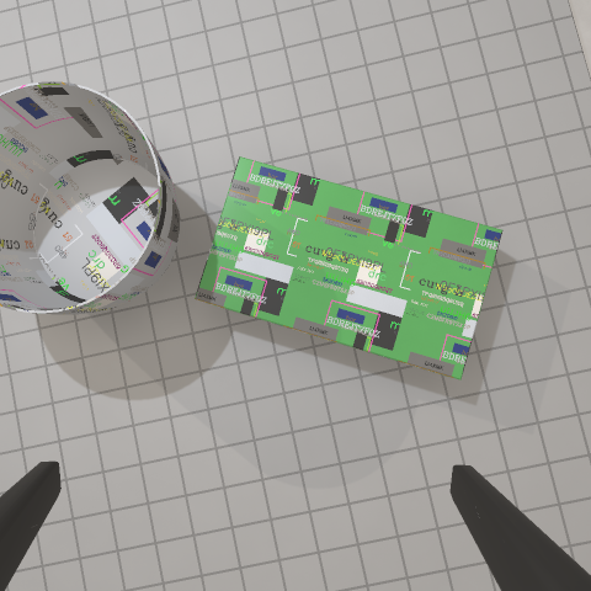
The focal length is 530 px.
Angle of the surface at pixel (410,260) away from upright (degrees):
90
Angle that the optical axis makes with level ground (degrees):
85
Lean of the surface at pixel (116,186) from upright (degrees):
90
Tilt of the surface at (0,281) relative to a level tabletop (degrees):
86
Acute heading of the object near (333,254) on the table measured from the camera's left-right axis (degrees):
17
